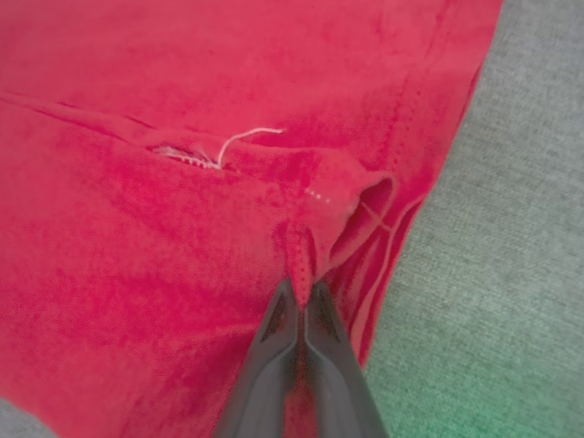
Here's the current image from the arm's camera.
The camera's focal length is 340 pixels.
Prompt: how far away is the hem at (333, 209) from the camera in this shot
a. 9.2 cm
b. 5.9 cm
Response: a. 9.2 cm

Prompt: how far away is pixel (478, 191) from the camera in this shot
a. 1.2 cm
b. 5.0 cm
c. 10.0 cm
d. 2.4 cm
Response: c. 10.0 cm

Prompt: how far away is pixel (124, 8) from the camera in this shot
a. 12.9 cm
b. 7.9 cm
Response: a. 12.9 cm

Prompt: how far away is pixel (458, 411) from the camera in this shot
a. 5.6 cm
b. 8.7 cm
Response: b. 8.7 cm

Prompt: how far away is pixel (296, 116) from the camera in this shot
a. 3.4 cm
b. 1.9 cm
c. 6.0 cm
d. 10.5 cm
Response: d. 10.5 cm

